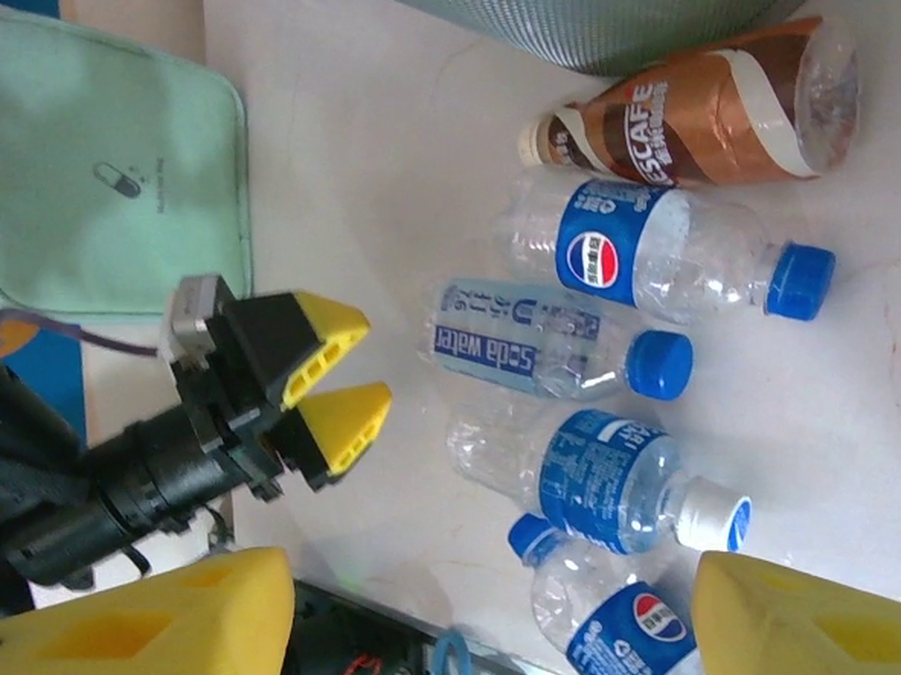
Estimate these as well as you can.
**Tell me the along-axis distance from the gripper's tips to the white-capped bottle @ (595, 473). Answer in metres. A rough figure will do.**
I'd say 0.15 metres.

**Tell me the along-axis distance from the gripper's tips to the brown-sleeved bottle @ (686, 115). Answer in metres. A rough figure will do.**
I'd say 0.19 metres.

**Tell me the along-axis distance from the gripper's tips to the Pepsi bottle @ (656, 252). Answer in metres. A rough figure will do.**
I'd say 0.18 metres.

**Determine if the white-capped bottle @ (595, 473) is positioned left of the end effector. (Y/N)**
N.

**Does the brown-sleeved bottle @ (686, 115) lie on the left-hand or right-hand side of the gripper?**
Going by the photo, right.

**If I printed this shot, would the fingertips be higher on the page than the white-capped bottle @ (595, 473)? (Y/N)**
N.

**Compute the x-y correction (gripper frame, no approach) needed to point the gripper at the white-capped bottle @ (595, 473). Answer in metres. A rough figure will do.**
In the tool frame, pointing the fingers straight at the white-capped bottle @ (595, 473) calls for a shift of 0.05 metres to the right and 0.09 metres down.

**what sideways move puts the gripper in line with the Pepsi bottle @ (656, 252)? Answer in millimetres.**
Approximately 70 millimetres to the right.

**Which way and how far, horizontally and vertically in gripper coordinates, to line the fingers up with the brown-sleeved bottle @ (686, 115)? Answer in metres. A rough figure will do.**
It's 0.08 metres to the right and 0.05 metres up.

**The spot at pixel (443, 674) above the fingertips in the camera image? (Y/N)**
N.

